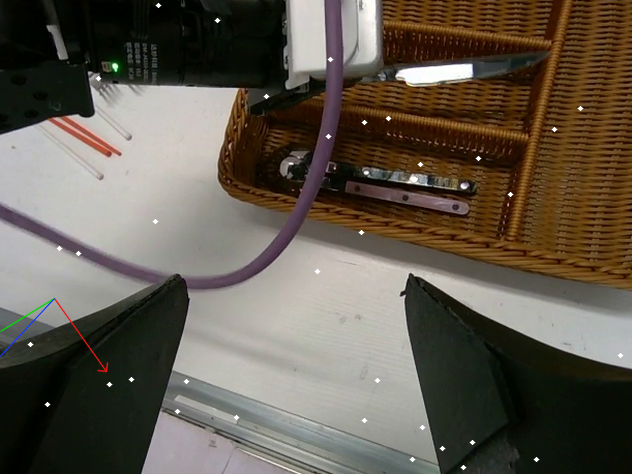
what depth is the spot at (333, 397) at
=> 38.6 centimetres.
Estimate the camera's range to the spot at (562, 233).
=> 35.2 centimetres.
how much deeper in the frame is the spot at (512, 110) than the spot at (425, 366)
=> 25.8 centimetres.
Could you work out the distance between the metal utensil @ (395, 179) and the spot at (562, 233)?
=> 15.2 centimetres.
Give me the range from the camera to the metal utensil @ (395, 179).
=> 38.8 centimetres.
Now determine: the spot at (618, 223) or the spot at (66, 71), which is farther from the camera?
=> The spot at (618, 223).
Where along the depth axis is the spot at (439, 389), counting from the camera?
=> 11.0 centimetres.
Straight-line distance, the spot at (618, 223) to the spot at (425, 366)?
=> 31.6 centimetres.
